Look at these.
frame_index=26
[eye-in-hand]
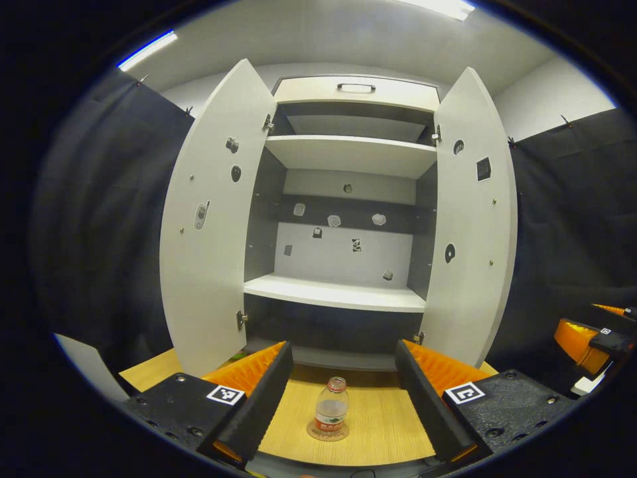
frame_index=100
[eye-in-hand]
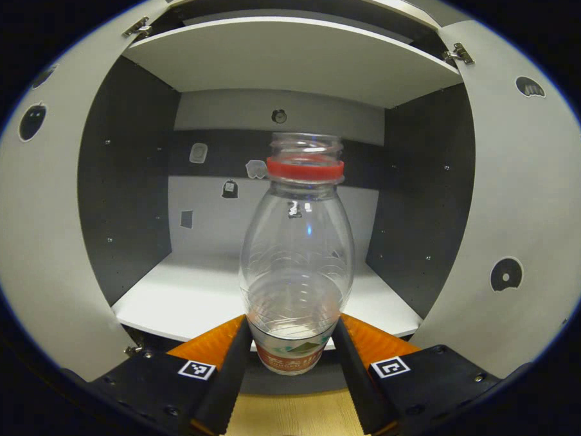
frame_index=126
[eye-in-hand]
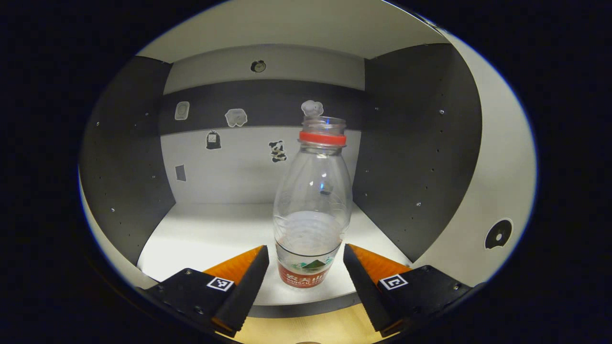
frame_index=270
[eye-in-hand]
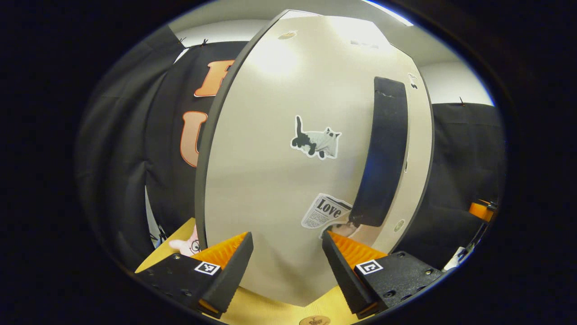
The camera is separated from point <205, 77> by 56 cm.
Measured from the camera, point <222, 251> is 9 cm away.
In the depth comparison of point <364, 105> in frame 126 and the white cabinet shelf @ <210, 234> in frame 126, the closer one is the white cabinet shelf @ <210, 234> in frame 126.
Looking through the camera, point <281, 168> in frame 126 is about 32 cm away.
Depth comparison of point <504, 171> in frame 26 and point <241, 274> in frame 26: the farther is point <241, 274> in frame 26.
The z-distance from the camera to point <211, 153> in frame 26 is 31 cm.
